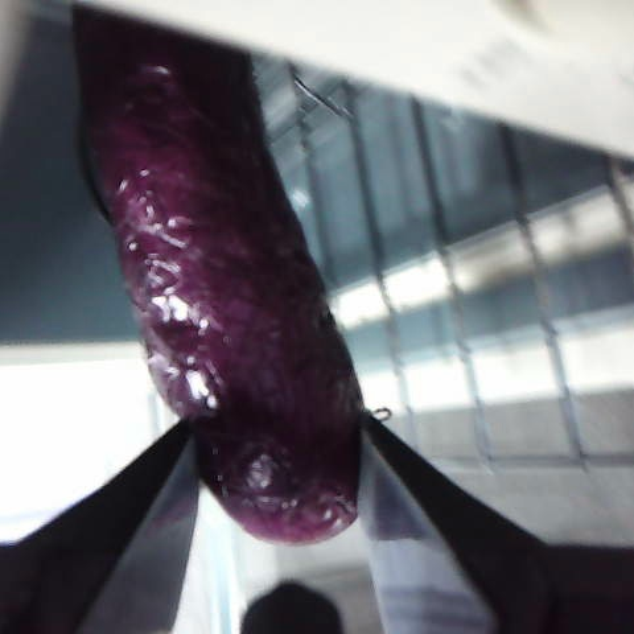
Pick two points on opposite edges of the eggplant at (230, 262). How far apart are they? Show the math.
True size ≈ 3.5 cm
Edge pixels: (131, 297), (304, 238)
Apparent size = √((304 − 131)² + (297 − 238)²) = 183 px
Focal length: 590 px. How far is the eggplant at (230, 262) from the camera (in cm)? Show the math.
Depth = focal length × true size ÷ apparent size = 590 × 3.5 ÷ 183 = 11.3 cm
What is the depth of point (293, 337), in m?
0.109
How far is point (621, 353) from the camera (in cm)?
19.0
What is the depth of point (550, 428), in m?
0.211
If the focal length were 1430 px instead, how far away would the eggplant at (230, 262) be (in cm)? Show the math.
Depth = focal length × true size ÷ apparent size = 1430 × 3.5 ÷ 183 = 27.3 cm
